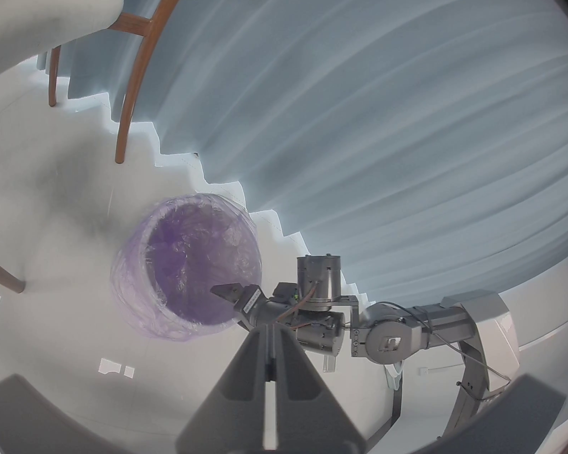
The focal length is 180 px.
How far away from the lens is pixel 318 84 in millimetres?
338

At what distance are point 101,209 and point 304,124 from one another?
0.596 meters

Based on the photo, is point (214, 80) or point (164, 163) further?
point (164, 163)

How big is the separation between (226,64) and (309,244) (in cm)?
76.8

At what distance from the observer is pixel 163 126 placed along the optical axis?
0.448 m

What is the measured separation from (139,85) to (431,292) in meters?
1.664

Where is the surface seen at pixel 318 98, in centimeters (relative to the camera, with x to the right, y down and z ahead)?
(8.8, -31.3, 39.7)

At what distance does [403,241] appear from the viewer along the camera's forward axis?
2.510ft

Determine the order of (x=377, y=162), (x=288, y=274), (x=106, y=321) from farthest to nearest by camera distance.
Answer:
(x=288, y=274), (x=377, y=162), (x=106, y=321)

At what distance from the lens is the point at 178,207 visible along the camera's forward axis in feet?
0.892

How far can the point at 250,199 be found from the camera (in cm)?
68.2

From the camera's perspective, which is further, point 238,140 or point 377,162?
point 377,162

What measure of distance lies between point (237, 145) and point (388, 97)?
1.379 feet

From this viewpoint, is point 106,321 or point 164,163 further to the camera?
point 164,163

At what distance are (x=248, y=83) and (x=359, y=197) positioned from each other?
1.591 feet

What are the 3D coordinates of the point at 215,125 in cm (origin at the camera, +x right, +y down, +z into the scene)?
(-20.4, -31.5, 49.9)

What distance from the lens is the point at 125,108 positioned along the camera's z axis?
0.894ft

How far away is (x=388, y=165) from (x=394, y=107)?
19.0cm

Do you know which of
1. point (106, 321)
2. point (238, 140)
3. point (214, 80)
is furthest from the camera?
point (238, 140)

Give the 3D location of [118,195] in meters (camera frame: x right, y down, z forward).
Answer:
(-0.439, -0.088, 0.374)

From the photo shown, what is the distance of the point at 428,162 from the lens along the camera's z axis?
18.50 inches

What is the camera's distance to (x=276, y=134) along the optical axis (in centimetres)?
48.5

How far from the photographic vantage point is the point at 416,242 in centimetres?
74.9
